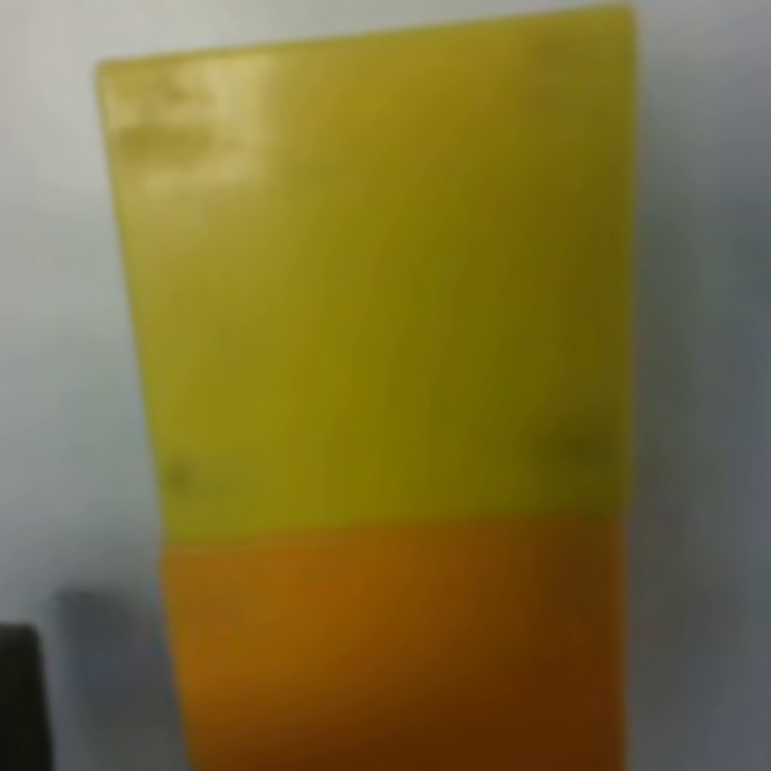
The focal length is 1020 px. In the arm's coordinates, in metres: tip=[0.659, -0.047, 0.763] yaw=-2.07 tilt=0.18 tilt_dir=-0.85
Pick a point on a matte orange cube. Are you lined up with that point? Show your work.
Matte orange cube: pixel (393, 667)
Where the gripper would land: (401, 679)
Error right in the image ≈ -0.003 m
Error up in the image ≈ 0.009 m
Image right, in the arm's axes = (cos(yaw), sin(yaw)) = (cos(-2.07), sin(-2.07)) = (-0.479, -0.878)
Image up, in the arm's axes = (-sin(yaw), cos(yaw)) = (0.878, -0.479)
Move = error right × image right + error up × image up = -0.003 × (-0.479, -0.878) + 0.009 × (0.878, -0.479) = (0.009, -0.002) m
Target = tip + move = (0.659, -0.047) + (0.009, -0.002) = (0.668, -0.049) m
Length of the move = √(0.009² + (-0.002)²) = 0.009 m
Lined up (within 0.02 m)? 0.009 < 0.02, so yes
